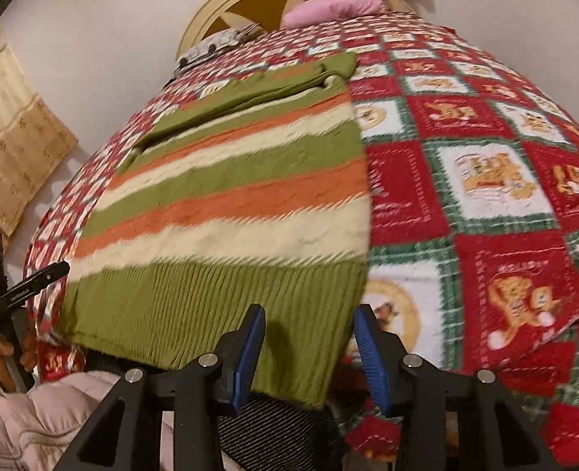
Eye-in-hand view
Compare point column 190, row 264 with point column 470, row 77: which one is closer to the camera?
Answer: point column 190, row 264
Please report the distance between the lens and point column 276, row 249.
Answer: 16.7 cm
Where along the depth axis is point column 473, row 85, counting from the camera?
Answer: 22.7 cm
